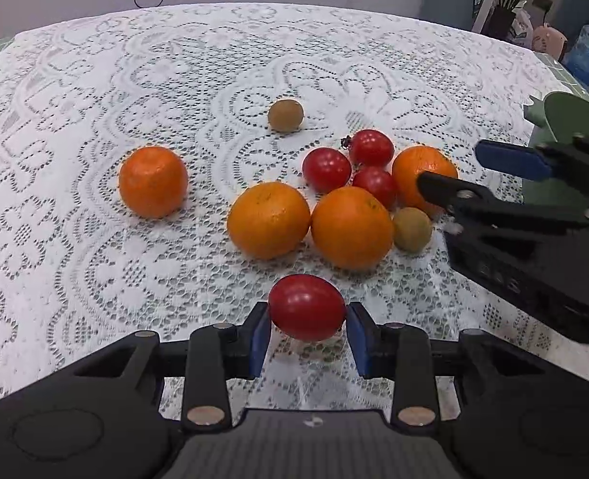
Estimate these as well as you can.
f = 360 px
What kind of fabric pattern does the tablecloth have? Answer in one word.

Lace

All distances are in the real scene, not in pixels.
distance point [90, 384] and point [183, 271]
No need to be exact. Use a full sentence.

As the crow flies, point [90, 384] to point [183, 271] is 14 centimetres.

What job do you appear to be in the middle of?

Picking up small produce

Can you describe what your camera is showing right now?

My black gripper with dark blue fingertips is around a round red item above a white patterned tablecloth, with orange fruits, other red items and small brownish round objects nearby, and another dark mechanical part on the right.

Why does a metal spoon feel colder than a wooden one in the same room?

Metal conducts heat away from your hand faster than wood does.

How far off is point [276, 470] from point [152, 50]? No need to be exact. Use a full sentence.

The distance separating point [152, 50] and point [276, 470] is roughly 40 centimetres.

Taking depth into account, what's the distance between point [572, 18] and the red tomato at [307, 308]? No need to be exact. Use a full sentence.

Measured in 3D, the distance from point [572, 18] to the red tomato at [307, 308] is 277 centimetres.

